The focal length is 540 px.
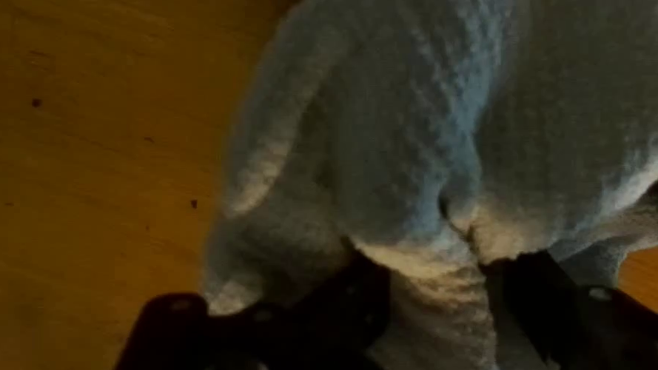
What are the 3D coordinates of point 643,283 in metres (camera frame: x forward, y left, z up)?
(0.283, -0.167, -0.052)

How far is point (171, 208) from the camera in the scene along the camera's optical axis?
0.936ft

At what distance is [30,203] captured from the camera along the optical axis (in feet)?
0.942

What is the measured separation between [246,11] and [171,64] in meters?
0.046

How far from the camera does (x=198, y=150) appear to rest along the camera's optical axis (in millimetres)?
280

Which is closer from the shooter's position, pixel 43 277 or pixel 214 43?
pixel 214 43

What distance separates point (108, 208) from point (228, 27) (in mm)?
112

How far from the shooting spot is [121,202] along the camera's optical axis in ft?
0.937

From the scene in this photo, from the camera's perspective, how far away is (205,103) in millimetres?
277

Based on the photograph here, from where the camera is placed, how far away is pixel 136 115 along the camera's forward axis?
0.915ft

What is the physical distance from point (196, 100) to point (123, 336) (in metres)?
0.134

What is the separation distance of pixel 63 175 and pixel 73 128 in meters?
0.025

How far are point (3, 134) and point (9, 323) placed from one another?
0.336 ft

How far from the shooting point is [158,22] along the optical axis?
27.2 centimetres

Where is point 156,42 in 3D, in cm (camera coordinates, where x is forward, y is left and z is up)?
(27.3, 8.6, 7.1)

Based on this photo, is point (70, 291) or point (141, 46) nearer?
point (141, 46)

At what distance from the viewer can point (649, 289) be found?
0.284 m

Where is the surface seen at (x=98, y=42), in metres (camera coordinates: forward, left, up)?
(0.274, 0.115, 0.071)

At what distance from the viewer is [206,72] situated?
0.275m

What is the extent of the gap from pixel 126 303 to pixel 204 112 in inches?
4.41
